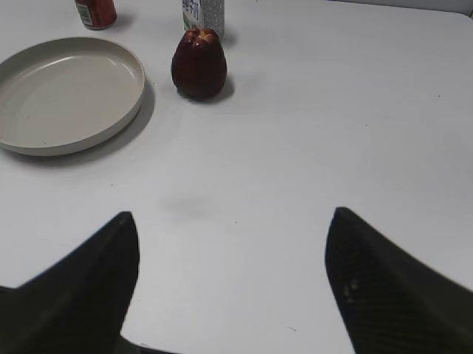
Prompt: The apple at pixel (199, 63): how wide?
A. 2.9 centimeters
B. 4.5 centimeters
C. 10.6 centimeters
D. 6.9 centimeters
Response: D

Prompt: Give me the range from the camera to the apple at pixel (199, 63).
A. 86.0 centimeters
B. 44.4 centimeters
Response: B

